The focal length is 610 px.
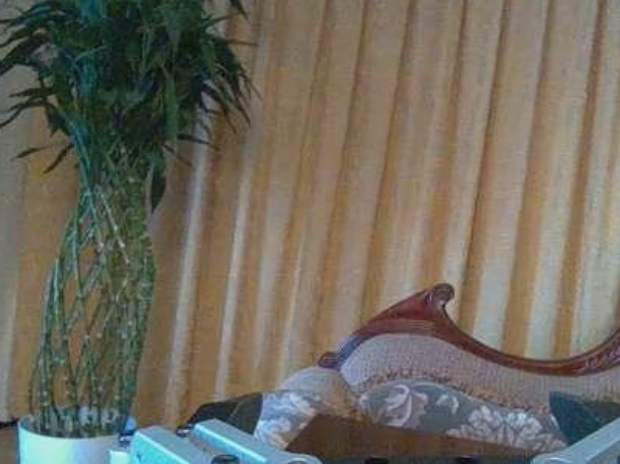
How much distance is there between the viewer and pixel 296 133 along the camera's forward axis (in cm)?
244.3

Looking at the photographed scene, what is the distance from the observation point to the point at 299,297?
2437mm

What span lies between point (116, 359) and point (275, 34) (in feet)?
4.472

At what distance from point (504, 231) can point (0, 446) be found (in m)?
2.131

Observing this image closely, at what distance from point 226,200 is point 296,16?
0.775m

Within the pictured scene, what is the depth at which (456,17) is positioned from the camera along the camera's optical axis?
91.00 inches

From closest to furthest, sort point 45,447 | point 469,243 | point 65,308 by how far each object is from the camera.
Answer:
point 45,447
point 65,308
point 469,243

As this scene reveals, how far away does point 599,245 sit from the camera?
7.013ft

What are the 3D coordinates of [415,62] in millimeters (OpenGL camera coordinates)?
(408, 650, -2345)

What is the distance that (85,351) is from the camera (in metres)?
2.027

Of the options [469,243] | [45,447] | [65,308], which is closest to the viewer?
[45,447]

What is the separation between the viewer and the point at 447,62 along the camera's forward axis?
231.1cm

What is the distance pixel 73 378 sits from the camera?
200.0 cm

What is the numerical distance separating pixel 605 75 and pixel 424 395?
1.441 metres

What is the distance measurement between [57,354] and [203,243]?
792 mm

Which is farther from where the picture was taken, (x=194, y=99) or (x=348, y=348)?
(x=194, y=99)

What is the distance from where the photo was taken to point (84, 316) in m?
2.030

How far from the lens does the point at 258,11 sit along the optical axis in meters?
2.486

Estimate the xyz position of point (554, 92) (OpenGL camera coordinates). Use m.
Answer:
(0.913, 0.525, -2.214)

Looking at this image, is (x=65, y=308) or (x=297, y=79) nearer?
(x=65, y=308)

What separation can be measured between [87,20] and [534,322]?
1.780 meters

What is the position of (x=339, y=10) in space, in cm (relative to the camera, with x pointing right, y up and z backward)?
(12.0, 86.3, -241.5)
